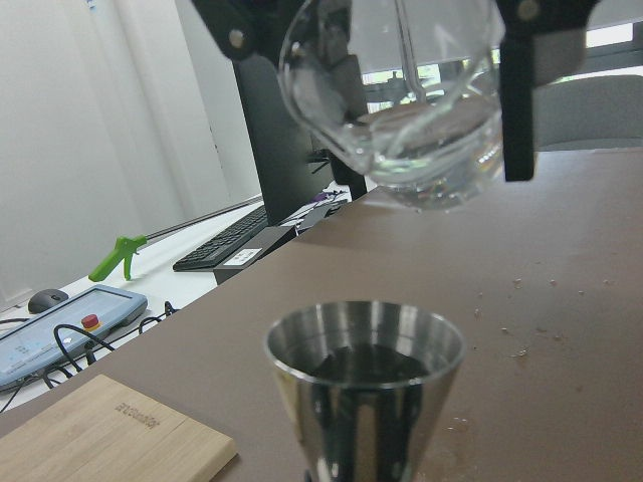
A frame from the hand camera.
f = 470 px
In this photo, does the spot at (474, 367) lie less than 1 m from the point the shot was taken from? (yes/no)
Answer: yes
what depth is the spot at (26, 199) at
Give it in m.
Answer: 2.290 m
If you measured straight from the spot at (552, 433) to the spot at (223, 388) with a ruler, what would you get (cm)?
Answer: 32.0 cm
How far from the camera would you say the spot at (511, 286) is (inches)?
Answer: 22.9 in
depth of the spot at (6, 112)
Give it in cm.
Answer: 220.1 cm
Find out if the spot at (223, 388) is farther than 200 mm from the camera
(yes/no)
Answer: yes
